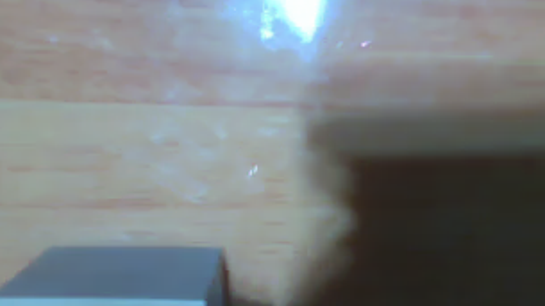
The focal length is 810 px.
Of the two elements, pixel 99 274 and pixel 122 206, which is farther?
pixel 122 206

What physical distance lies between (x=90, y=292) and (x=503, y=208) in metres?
0.123

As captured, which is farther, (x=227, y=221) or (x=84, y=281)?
(x=227, y=221)

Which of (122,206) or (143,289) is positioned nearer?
(143,289)

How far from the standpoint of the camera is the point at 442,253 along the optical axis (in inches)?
9.77

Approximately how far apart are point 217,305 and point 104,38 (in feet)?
0.291

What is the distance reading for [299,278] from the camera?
0.824 ft

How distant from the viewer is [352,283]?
0.822 ft

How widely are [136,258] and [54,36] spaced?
0.240ft

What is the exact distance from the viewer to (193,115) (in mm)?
247

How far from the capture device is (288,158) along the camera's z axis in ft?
0.810

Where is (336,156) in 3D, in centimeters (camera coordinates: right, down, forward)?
(1.9, 0.1, 24.6)

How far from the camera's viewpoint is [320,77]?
244mm

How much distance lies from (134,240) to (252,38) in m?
0.073

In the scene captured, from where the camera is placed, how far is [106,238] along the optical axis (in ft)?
0.827

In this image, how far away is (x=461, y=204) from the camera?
0.808 ft

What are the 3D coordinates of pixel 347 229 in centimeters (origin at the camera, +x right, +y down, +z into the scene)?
(2.3, 2.3, 24.9)

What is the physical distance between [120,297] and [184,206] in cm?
6.0

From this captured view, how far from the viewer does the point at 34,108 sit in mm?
249

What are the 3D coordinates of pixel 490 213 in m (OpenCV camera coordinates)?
(0.064, 0.018, 0.246)

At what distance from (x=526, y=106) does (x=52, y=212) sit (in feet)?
0.480
